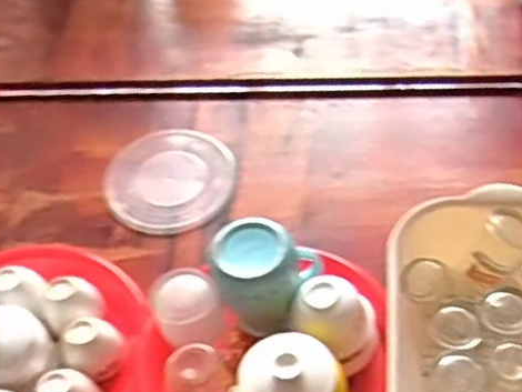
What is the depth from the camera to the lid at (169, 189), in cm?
89.2
